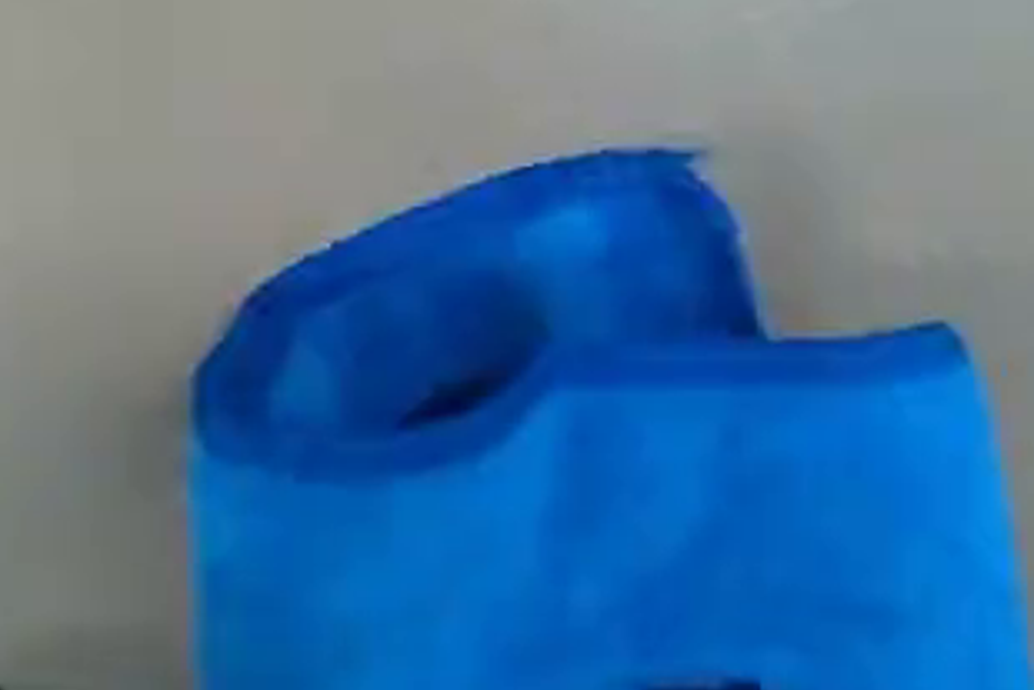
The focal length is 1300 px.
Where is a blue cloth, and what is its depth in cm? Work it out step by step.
Position in the image: (525, 481)
Opposite edges: (201, 662), (1015, 591)
Size in the image = √((1015 - 201)² + (662 - 591)²) = 817 px
Physical size ≈ 10.2 cm
Depth = focal length · physical size / size in the image = 1300 · 10.2 / 817 = 16.2 cm
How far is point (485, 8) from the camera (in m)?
0.183
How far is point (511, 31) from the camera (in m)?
0.183
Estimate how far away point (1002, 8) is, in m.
0.180
